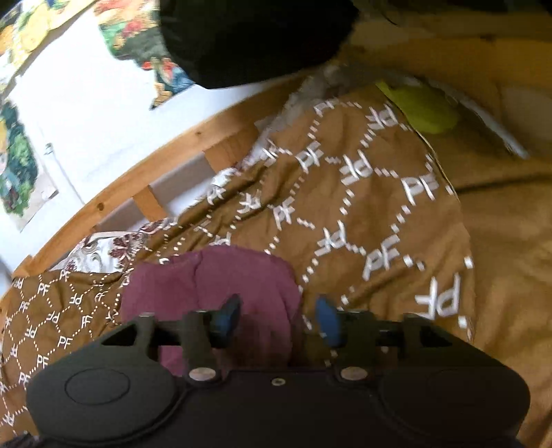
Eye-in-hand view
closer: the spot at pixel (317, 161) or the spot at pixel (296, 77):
spot at pixel (317, 161)
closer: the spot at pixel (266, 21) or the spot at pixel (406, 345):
spot at pixel (406, 345)
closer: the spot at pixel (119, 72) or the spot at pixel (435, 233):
spot at pixel (435, 233)
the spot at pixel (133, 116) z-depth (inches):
19
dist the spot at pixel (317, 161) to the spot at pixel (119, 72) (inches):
21
